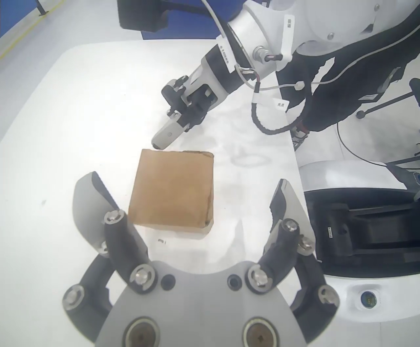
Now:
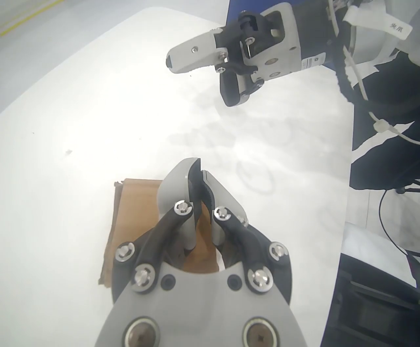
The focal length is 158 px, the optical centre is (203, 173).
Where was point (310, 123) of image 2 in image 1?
[240, 91]
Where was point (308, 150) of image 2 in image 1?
[245, 114]
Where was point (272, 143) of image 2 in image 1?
[214, 121]
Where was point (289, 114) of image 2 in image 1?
hidden
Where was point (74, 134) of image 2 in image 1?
[41, 186]
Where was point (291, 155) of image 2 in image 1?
[233, 123]
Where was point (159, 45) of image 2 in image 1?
[87, 80]
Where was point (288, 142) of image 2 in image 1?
[226, 114]
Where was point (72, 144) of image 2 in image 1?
[43, 194]
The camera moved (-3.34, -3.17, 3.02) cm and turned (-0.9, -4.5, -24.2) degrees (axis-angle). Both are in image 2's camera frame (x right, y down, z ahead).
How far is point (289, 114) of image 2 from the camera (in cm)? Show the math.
In image 1: hidden, so can't triangulate
Depth by eye ≈ 29.3 cm
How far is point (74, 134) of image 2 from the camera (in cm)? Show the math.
In image 1: (41, 186)
Lens distortion: too large to triangulate
Depth by eye ≈ 24.5 cm
